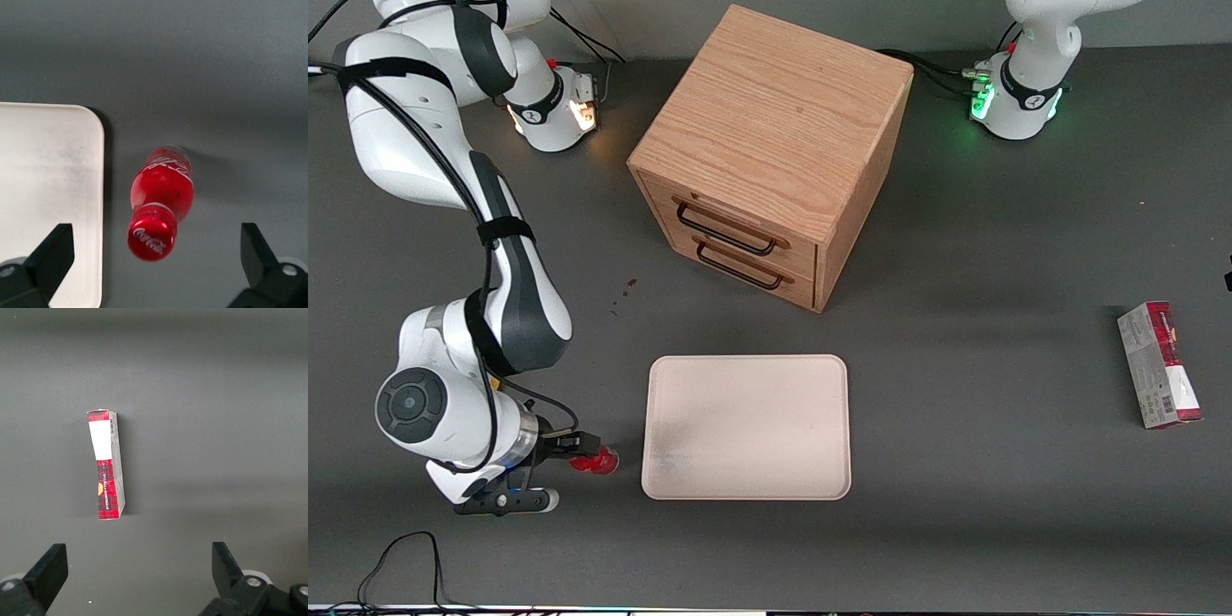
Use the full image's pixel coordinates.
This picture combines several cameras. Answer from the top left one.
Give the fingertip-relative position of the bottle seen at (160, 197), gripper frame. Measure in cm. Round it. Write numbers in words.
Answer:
right zero centimetres; up zero centimetres; forward four centimetres
